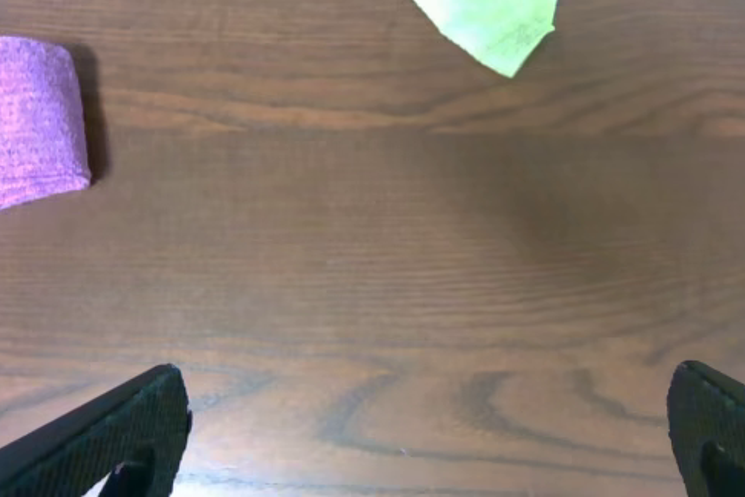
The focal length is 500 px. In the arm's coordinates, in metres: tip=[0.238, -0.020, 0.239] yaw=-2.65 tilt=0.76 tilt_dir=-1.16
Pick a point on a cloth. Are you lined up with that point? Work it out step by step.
Cloth: pixel (11, 146)
Where the gripper would land, going straight down: (394, 392)
Error right in the image: about -0.253 m
Error up in the image: about 0.149 m
Image right, in the arm's axes = (cos(yaw), sin(yaw)) = (cos(-2.65), sin(-2.65)) = (-0.882, -0.472)
Image up, in the arm's axes = (-sin(yaw), cos(yaw)) = (0.472, -0.882)
Move = error right * image right + error up * image up = -0.253 * (-0.882, -0.472) + 0.149 * (0.472, -0.882) = (0.293, -0.012) m
Goal = tip + move = (0.238, -0.020) + (0.293, -0.012) = (0.531, -0.032) m
Distance to move = sqrt(0.293^2 + (-0.012)^2) = 0.293 m
Lined up (within 0.02 m)? 0.293 >= 0.02, so no
